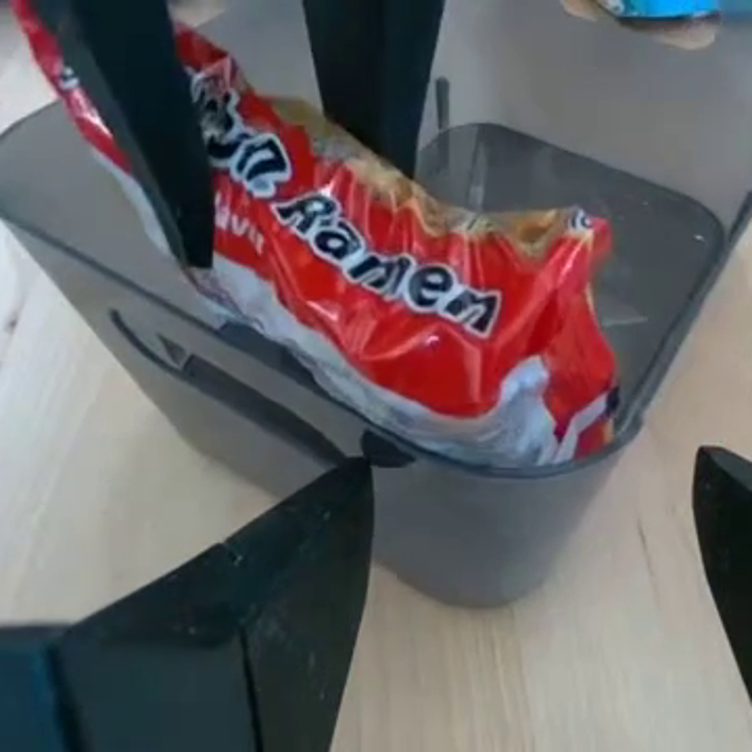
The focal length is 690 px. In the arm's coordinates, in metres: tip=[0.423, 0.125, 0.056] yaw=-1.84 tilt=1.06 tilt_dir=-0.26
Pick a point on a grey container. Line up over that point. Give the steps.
Grey container: at (506, 502)
Spot straight below the gripper: (532, 495)
Offset right in the picture ≈ -0.004 m
Offset up in the picture ≈ -0.006 m
Picture right, in the arm's axes = (cos(yaw), sin(yaw)) = (cos(-1.84), sin(-1.84)) = (-0.266, -0.964)
Picture up, in the arm's axes = (-sin(yaw), cos(yaw)) = (0.964, -0.266)
Move = offset right × picture right + offset up × picture up = -0.004 × (-0.266, -0.964) + (-0.006) × (0.964, -0.266) = (-0.005, 0.005) m
Goal = tip + move = (0.423, 0.125) + (-0.005, 0.005) = (0.418, 0.130) m
Length of the move = √((-0.005)² + 0.005²) = 0.007 m
Lined up to begin with (within 0.02 m)? 0.007 < 0.02, so yes
